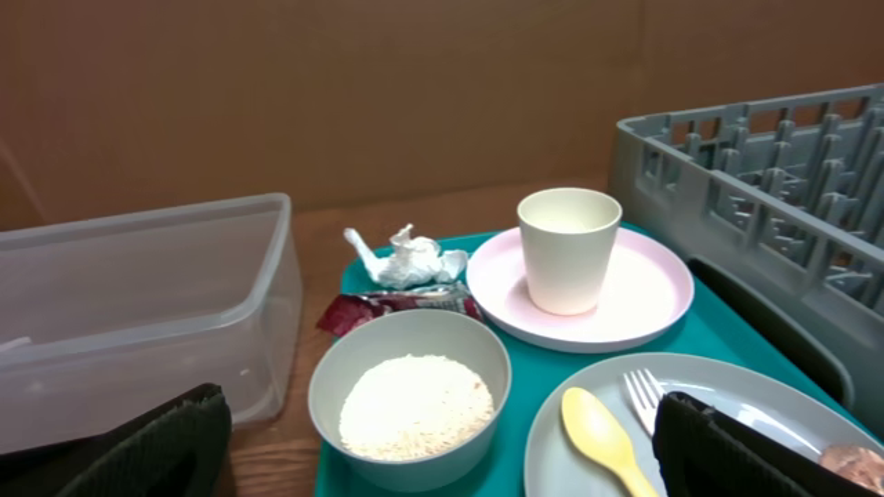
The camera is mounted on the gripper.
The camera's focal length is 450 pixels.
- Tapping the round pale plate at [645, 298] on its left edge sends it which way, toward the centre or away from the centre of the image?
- Away from the centre
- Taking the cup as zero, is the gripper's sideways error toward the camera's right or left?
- Left
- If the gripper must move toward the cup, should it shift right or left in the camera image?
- Right
